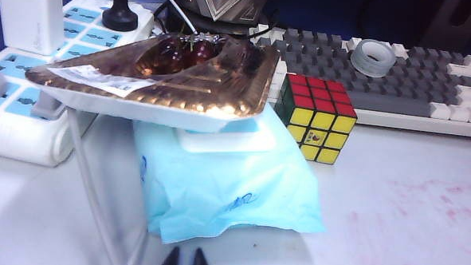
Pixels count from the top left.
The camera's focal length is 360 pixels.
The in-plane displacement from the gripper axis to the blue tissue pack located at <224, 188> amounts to 1 cm right and 8 cm down.
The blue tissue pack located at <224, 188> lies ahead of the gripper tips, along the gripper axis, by 11 cm.
